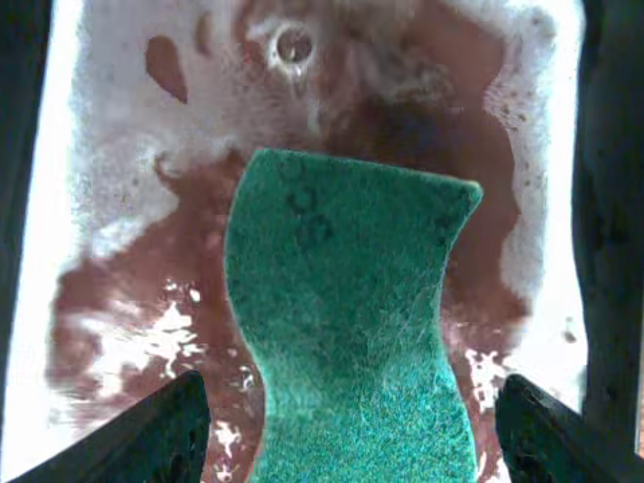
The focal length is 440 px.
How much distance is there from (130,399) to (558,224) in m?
0.15

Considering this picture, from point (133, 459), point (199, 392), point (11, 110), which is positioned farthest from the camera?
point (11, 110)

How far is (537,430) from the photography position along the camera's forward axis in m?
0.07

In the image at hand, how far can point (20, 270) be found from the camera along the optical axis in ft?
0.46

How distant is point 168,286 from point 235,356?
0.03 m

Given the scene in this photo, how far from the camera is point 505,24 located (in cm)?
14.7

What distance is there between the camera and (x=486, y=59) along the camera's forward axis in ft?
0.48

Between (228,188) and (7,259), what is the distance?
0.225ft

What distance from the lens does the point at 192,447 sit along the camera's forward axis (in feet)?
0.29

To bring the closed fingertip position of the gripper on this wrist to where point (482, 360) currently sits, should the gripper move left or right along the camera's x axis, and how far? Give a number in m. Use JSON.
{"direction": "right", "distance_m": 0.047}

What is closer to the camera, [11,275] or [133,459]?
[133,459]

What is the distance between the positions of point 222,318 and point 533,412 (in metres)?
0.10

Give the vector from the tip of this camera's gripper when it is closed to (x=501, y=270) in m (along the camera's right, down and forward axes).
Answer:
(0.054, -0.024, 0.047)

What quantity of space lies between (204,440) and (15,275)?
0.283 ft

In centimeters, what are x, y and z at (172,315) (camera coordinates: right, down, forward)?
(-4.7, 2.4, 14.2)

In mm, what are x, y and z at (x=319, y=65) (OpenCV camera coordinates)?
(0, -58, 144)

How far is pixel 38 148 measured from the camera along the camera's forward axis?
14.2 centimetres

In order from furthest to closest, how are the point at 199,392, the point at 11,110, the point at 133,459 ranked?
the point at 11,110
the point at 199,392
the point at 133,459

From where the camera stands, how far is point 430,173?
140 mm

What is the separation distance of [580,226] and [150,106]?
0.15 m

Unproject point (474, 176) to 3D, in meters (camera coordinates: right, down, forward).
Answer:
(0.051, -0.022, 0.143)

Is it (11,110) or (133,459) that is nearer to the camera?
(133,459)

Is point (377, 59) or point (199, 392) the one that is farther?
point (377, 59)

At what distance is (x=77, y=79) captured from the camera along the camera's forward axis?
0.14 m

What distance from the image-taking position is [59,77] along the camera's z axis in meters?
0.14

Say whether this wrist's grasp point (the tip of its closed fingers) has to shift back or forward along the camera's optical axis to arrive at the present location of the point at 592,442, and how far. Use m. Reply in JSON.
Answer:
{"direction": "back", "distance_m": 0.033}

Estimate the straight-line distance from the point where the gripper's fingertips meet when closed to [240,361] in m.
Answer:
0.06
